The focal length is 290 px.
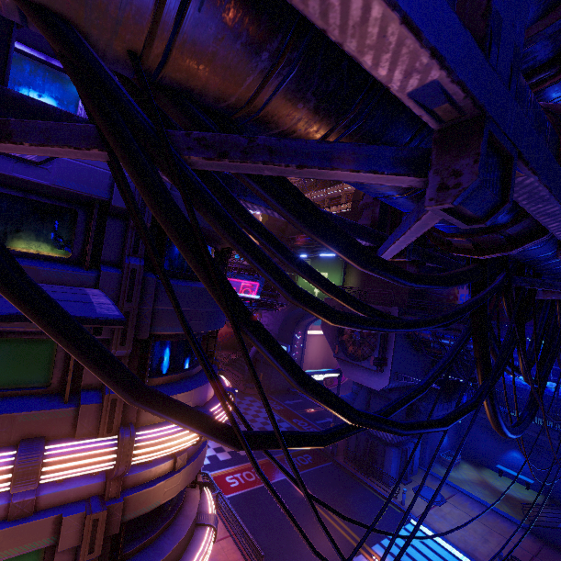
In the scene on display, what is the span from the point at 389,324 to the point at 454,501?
27.0 metres

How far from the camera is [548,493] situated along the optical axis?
19.9ft

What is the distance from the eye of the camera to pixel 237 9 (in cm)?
113

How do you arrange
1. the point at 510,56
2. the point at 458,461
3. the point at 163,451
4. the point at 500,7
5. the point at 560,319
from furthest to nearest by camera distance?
the point at 458,461 → the point at 163,451 → the point at 560,319 → the point at 510,56 → the point at 500,7

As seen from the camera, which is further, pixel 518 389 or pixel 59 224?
pixel 518 389

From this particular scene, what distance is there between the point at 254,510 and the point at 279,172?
866 inches

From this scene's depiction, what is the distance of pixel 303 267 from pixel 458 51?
1.51 m

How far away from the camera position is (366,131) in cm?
173

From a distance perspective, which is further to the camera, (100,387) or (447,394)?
(447,394)

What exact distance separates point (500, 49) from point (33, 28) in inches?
77.1

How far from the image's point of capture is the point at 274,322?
40957 mm

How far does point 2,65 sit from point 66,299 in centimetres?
261

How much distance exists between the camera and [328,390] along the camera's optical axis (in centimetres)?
213

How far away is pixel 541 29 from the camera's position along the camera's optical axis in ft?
11.3

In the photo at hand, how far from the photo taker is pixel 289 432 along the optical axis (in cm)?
232

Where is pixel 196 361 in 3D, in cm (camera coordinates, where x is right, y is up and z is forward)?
(-290, -280, 1009)

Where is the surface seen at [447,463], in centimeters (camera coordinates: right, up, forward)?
(1441, -1580, 2548)

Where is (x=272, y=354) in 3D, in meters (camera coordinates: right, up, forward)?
(-0.05, -0.46, 1.81)

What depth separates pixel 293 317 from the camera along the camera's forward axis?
131 ft

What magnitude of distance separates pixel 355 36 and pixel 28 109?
79.6 inches

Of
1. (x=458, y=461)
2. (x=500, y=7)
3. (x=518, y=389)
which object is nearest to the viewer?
(x=500, y=7)

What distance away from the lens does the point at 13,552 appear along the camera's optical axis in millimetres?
5908

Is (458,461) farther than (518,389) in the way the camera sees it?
No
